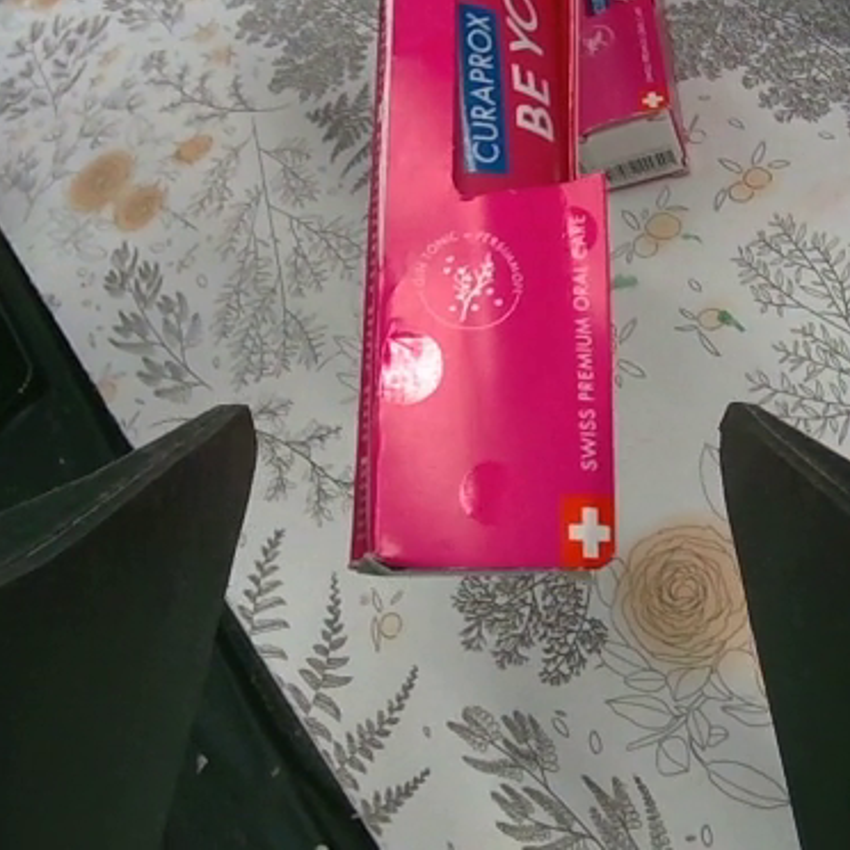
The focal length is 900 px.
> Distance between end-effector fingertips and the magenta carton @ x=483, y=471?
2.4 centimeters
